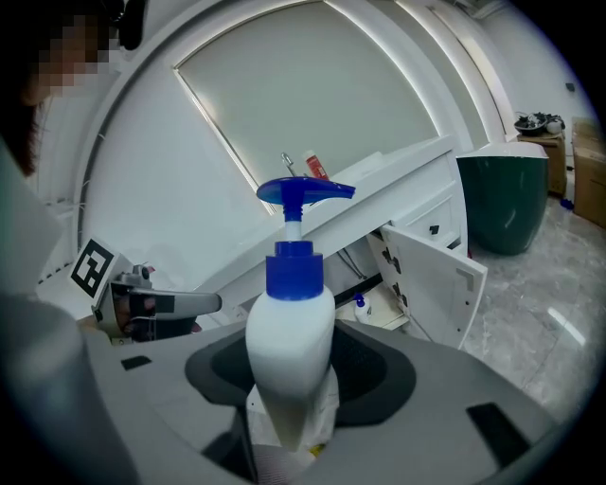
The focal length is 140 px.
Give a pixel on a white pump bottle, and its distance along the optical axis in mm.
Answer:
(289,352), 62 mm

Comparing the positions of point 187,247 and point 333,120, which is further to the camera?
point 187,247

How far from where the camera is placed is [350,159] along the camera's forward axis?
32.71 inches

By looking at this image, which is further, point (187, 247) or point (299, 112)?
point (187, 247)

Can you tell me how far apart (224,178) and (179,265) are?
30.52 inches

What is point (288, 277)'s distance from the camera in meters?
0.07

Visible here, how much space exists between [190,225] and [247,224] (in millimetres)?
420

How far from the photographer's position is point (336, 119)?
74.0 centimetres

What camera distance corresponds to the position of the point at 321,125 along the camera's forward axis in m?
0.75

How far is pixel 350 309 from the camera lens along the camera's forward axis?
2.328 feet

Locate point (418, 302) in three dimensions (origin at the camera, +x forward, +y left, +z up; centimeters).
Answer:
(34.8, -35.1, -17.1)

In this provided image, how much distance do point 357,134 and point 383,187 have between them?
768 millimetres

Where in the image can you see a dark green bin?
(503,204)

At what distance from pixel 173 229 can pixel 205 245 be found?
293mm

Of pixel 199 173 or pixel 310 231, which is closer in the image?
pixel 310 231

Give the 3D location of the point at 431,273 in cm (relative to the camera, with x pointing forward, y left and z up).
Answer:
(23.9, -26.9, -5.7)

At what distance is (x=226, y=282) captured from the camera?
38.4 centimetres

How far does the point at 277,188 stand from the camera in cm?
6.9

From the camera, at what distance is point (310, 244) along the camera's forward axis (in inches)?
3.07
